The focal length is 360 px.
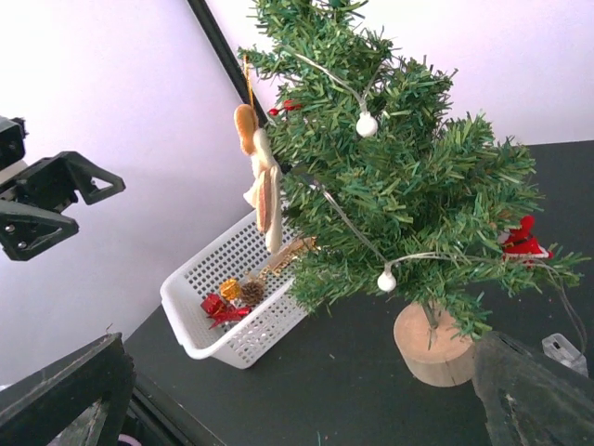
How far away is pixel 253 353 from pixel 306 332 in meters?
0.088

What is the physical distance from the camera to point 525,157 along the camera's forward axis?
0.973 ft

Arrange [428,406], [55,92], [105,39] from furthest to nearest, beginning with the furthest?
[105,39], [55,92], [428,406]

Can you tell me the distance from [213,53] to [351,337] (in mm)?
818

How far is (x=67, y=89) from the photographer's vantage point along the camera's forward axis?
28.73 inches

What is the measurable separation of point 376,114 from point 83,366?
25.4cm

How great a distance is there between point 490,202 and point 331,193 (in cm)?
13.2

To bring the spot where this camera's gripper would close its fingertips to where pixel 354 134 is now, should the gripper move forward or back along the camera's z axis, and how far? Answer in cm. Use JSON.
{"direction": "forward", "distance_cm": 17.8}

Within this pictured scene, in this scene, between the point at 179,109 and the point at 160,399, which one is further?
the point at 179,109

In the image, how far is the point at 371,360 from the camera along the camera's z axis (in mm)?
483

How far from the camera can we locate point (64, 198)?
17.17 inches

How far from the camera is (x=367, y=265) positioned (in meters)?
0.347

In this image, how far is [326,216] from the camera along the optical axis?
290 millimetres

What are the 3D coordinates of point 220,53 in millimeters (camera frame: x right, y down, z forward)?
(-196, -458, 970)

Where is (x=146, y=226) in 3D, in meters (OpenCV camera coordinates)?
(-0.346, 0.005, 0.852)

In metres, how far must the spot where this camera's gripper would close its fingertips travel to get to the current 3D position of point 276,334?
0.491

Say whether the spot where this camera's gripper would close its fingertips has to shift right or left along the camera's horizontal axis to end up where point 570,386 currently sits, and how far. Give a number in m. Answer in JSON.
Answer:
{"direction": "right", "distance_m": 0.045}

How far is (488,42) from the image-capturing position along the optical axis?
0.611 m

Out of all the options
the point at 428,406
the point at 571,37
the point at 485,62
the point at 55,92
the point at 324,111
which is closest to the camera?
the point at 324,111

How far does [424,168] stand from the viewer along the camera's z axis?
0.767 ft

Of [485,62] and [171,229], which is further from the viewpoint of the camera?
[171,229]

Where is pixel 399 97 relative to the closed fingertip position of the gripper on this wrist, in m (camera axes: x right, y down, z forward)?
(0.070, -0.120, 0.153)

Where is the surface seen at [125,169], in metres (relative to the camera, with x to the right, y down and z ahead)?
(-0.379, -0.123, 0.818)

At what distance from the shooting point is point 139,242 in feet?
2.765

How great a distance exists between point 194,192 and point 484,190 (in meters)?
0.757

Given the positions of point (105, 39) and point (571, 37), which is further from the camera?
point (105, 39)

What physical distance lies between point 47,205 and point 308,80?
336 mm
